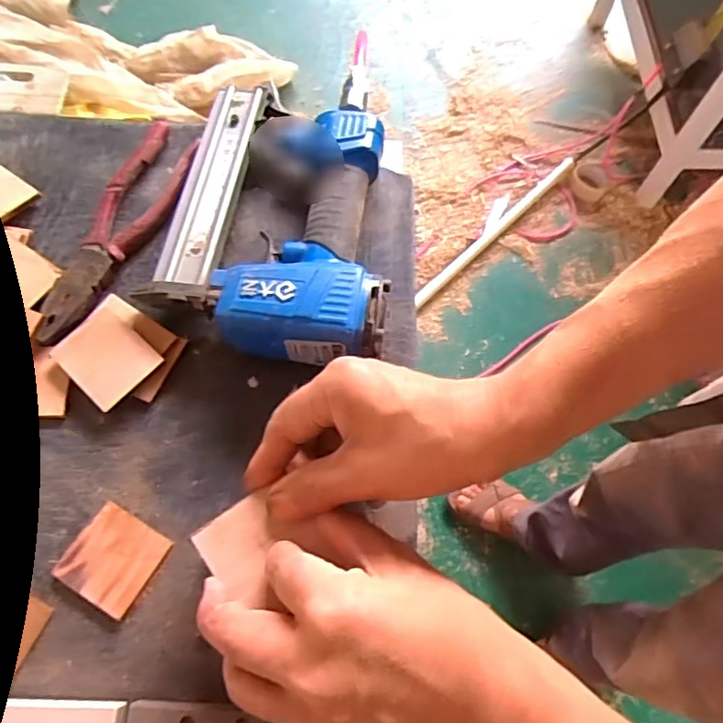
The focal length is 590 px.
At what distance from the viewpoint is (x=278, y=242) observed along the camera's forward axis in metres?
0.39

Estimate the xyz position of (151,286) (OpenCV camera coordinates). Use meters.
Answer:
(-0.140, -0.050, 0.391)

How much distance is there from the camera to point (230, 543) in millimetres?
311

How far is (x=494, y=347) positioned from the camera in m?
1.33

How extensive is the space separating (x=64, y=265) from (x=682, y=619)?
70.3 centimetres

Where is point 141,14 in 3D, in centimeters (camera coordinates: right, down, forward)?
(-62.6, -98.8, 166.7)

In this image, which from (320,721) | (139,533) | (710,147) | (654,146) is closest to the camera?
(320,721)

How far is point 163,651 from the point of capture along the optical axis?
340 millimetres

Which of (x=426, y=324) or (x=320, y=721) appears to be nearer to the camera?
(x=320, y=721)

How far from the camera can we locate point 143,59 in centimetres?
151.3

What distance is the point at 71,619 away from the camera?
0.34 meters

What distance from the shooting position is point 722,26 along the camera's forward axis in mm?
1178

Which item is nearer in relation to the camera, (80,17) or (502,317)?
(502,317)

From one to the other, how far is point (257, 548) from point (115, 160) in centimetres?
33.8

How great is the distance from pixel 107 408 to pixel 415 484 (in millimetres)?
217

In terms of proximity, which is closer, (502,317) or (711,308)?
(711,308)

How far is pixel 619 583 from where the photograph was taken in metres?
1.17

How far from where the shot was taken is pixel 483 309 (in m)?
1.36

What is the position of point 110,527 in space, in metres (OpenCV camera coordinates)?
(-0.154, 0.102, 0.360)

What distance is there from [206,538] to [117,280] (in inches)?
8.47

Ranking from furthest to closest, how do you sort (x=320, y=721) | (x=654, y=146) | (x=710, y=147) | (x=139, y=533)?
(x=654, y=146) → (x=710, y=147) → (x=139, y=533) → (x=320, y=721)

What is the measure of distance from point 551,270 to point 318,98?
0.79m

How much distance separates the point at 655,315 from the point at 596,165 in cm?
143.2
